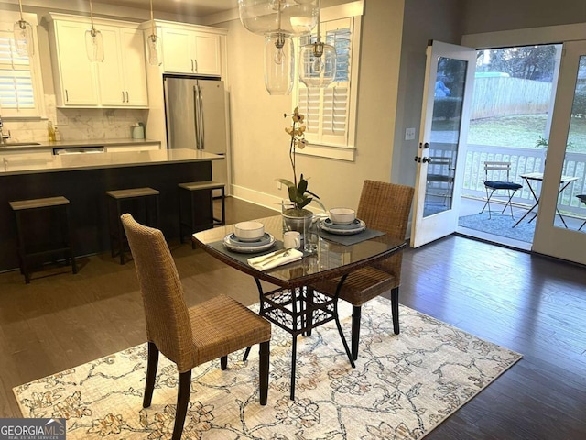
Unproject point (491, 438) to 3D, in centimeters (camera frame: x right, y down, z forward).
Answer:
(93, 102, 200)

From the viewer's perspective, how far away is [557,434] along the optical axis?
2031 millimetres

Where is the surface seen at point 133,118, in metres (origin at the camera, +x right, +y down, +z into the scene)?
(-2.46, -1.56, 6.58)

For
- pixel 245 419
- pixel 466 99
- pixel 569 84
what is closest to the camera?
pixel 245 419

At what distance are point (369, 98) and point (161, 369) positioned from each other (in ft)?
11.1

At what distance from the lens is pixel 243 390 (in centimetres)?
229

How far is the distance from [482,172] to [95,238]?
622 centimetres

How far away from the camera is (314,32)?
187 inches

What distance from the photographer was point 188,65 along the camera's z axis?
621 centimetres

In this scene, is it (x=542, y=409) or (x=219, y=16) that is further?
(x=219, y=16)

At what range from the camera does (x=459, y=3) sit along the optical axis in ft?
15.4

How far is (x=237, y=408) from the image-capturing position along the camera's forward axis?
2.16 meters

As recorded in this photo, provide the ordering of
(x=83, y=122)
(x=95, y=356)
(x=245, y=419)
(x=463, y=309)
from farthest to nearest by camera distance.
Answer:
(x=83, y=122) → (x=463, y=309) → (x=95, y=356) → (x=245, y=419)

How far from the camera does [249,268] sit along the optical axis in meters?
1.95

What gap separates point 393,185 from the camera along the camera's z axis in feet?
9.15

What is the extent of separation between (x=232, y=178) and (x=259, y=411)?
5.20 metres

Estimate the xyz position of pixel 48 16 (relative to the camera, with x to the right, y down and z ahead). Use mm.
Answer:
(-3130, -2592, 5469)

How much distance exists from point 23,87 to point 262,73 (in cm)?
307

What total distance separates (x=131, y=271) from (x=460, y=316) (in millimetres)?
2827

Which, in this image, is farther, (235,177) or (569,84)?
(235,177)

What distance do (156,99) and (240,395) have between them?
5.06 m

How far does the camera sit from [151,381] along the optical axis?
210cm

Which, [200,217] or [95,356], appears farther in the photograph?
[200,217]
